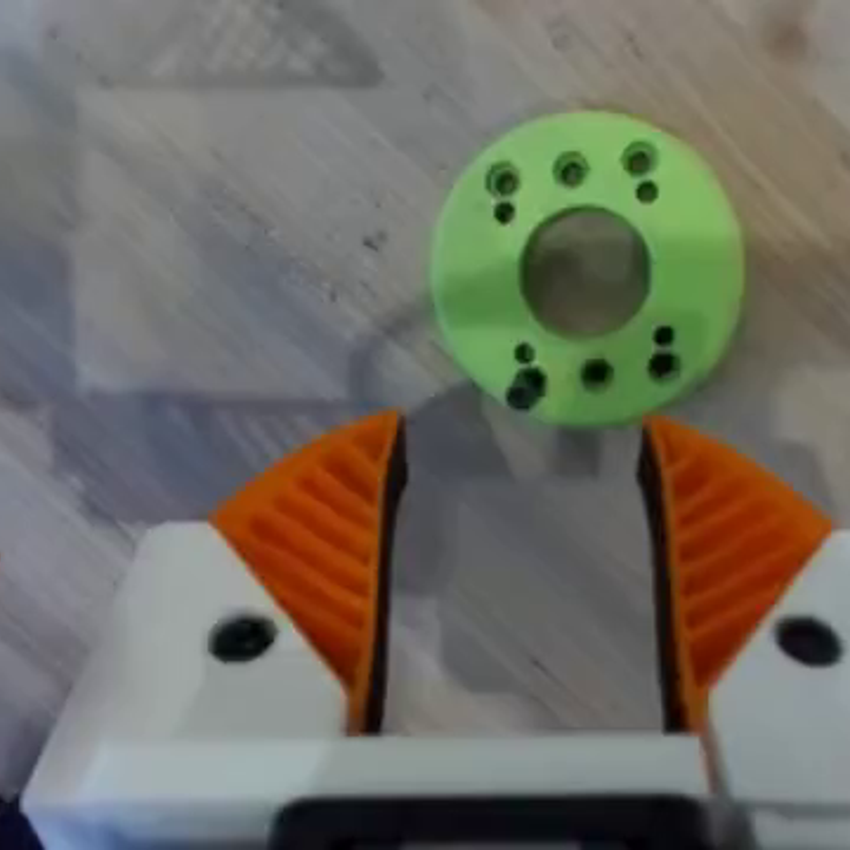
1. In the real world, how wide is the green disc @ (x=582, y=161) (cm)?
8.7 cm
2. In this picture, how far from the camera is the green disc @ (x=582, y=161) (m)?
Estimated at 0.243 m.
